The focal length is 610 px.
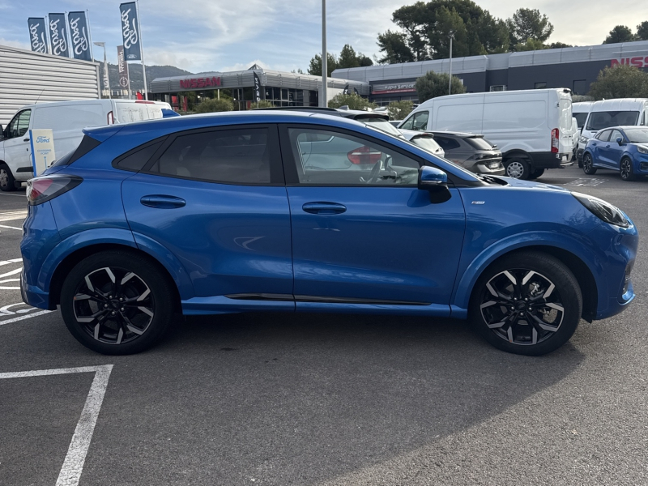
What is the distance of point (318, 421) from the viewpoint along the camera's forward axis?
10.6 feet

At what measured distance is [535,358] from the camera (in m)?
4.08

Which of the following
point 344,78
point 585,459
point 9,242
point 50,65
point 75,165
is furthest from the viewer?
point 344,78

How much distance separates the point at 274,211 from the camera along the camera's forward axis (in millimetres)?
3994

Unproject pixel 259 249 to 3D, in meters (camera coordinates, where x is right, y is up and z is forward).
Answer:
(-0.43, -0.05, 4.03)

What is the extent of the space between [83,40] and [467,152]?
33.3m

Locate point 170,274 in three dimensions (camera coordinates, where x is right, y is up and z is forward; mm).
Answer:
(-1035, -210, 4094)

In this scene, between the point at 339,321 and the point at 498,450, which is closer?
the point at 498,450

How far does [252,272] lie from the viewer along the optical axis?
4.06 m

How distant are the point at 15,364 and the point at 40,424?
1036 millimetres

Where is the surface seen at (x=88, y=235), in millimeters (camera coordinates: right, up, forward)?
(-1566, 51, 4043)

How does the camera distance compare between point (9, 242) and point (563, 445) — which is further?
point (9, 242)

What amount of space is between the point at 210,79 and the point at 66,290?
48.9 meters

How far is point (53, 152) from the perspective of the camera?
530 inches

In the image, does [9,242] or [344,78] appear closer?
[9,242]

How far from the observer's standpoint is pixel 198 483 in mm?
2676

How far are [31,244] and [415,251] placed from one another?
2608 millimetres

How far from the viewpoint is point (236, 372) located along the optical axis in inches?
154

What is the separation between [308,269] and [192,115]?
56.7 inches

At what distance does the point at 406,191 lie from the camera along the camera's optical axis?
401cm

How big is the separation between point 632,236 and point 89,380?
368 cm

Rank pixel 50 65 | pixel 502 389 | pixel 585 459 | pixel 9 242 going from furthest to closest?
pixel 50 65 → pixel 9 242 → pixel 502 389 → pixel 585 459

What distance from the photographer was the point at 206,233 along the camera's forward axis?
13.2ft
